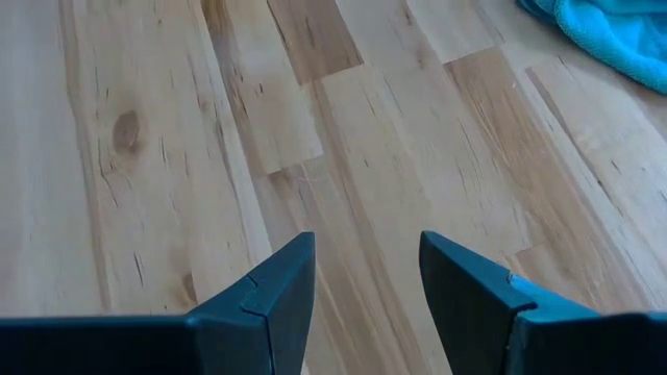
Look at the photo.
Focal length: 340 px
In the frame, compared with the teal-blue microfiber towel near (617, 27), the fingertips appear lower.
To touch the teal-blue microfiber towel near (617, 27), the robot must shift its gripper 156 mm right, 75 mm up and 127 mm forward.
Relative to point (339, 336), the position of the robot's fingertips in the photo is higher.
